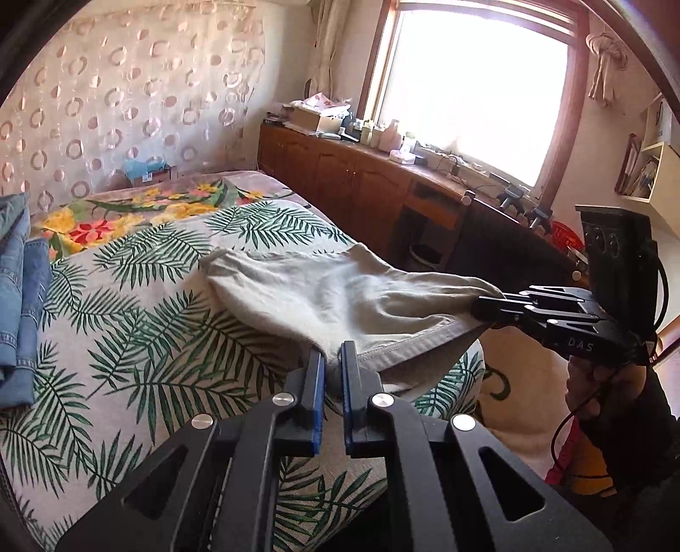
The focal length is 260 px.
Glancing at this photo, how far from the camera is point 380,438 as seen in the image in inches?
2.63

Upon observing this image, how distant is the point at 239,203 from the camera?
1.07 meters

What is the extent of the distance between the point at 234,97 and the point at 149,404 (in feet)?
7.21

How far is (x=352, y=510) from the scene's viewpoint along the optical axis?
143mm

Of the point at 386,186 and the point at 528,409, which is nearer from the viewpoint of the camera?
the point at 528,409

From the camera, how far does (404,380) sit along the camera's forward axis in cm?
15.4

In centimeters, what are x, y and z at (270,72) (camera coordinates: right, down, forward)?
(-53.1, -179.5, 161.6)

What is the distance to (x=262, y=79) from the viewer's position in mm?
1613

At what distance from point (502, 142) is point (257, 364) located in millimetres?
1755

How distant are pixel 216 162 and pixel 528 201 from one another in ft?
7.23

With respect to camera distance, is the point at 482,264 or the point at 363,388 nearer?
the point at 363,388

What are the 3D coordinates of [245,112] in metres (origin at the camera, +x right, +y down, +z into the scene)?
(-0.719, -1.420, 1.723)

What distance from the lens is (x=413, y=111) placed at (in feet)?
4.93

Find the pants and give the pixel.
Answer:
[335, 297]

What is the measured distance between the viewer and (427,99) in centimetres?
139.9

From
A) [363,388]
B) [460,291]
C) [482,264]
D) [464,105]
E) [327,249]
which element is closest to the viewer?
[363,388]

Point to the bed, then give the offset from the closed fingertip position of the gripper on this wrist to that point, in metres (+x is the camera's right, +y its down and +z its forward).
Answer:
(140, 322), offset (-0.209, 0.004, 0.097)

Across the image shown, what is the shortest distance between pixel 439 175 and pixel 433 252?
1.667 feet

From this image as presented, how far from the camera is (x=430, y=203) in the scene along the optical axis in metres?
1.23
